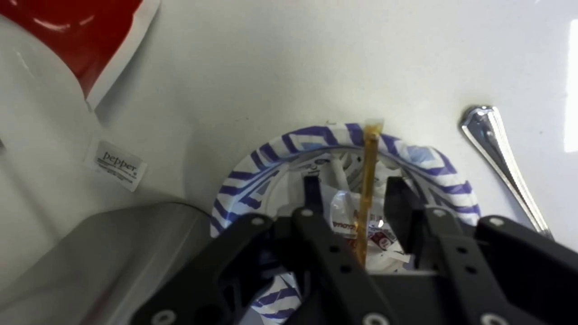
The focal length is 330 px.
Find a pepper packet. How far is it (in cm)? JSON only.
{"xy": [118, 164], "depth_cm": 21.7}
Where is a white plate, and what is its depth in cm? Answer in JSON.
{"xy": [277, 153], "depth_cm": 16.3}
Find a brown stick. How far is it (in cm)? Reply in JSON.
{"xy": [368, 176], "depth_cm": 15.8}
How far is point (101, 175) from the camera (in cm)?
22.2
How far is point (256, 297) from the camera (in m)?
0.117
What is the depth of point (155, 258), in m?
0.184
